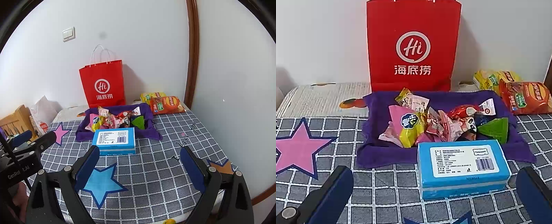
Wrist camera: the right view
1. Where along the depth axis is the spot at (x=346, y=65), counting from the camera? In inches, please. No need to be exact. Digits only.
25
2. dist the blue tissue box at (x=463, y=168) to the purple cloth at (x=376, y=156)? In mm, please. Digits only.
165
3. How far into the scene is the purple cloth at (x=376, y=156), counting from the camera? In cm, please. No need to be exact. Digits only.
40
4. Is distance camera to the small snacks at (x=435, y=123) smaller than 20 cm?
No.
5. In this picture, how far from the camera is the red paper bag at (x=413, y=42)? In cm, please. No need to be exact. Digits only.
50
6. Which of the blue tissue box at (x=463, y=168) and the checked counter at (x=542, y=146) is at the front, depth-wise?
blue tissue box
